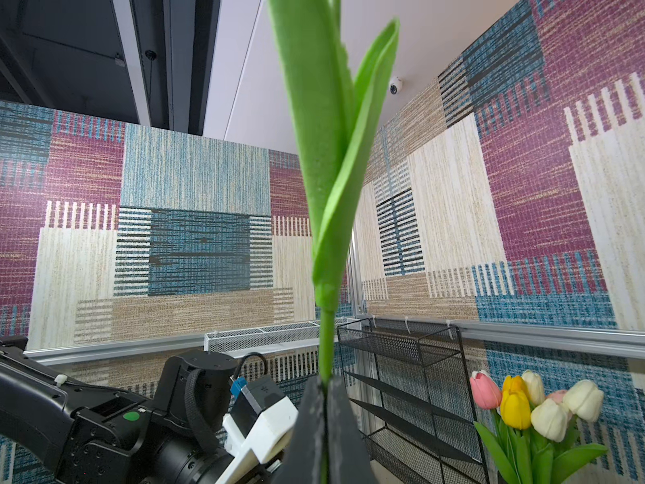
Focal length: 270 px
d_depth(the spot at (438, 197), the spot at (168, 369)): 382 millimeters.
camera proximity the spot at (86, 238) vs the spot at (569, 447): The spot at (569, 447).
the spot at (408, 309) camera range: 763 millimeters.
